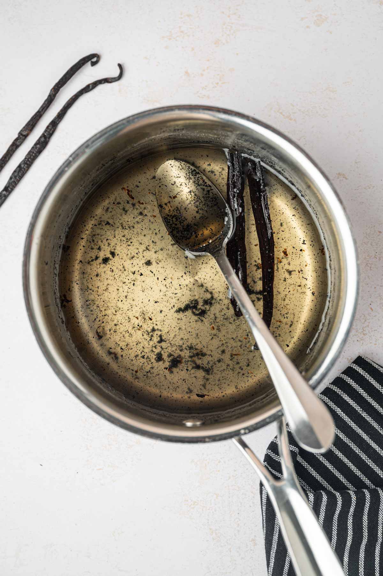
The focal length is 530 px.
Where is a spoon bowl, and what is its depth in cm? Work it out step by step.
Position in the image: (192, 208)
Edge pixels: (163, 162), (218, 250)
Span in pixels = √((218 - 163)² + (250 - 162)²) = 104 px
True span ≈ 6.0 cm
Distance from the camera = focal length × true span / span in pixels = 530 × 6.0 / 104 = 30.6 cm
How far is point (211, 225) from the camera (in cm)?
30.8
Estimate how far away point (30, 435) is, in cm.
34.7
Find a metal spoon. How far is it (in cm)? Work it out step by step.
Position in the image: (211, 236)
Edge pixels: (167, 162), (326, 448)
Span in pixels = √((326 - 167)² + (448 - 162)²) = 327 px
True span ≈ 19.1 cm
Distance from the camera = focal length × true span / span in pixels = 530 × 19.1 / 327 = 31.0 cm
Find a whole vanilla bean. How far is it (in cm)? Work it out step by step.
Position in the image: (263, 235)
Edge pixels: (255, 160), (269, 327)
Span in pixels = √((269 - 255)² + (327 - 160)²) = 168 px
True span ≈ 10.0 cm
Distance from the camera = focal length × true span / span in pixels = 530 × 10.0 / 168 = 31.5 cm
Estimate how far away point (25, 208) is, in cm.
34.4
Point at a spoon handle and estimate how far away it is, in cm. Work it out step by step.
Position in the image: (284, 374)
Edge pixels: (217, 253), (326, 450)
Span in pixels = √((326 - 217)² + (450 - 253)²) = 225 px
True span ≈ 10.0 cm
Distance from the camera = focal length × true span / span in pixels = 530 × 10.0 / 225 = 23.6 cm
